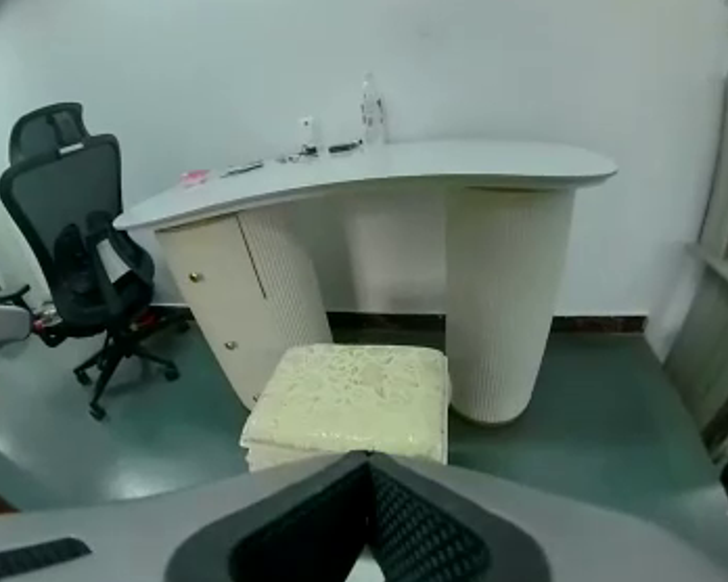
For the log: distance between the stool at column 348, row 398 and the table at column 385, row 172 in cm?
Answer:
~42.3 cm
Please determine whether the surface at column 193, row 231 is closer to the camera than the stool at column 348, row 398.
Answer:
no
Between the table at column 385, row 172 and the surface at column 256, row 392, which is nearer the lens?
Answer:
the table at column 385, row 172
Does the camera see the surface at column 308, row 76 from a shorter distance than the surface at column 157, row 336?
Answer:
yes
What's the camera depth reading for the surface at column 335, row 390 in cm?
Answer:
~56.9 cm
